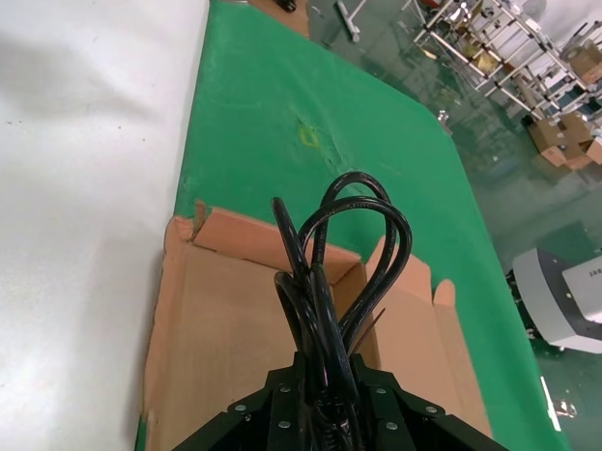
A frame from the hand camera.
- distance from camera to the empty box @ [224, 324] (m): 0.34
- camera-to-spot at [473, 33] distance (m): 3.97
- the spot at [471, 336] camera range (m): 0.54
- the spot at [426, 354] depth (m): 0.45
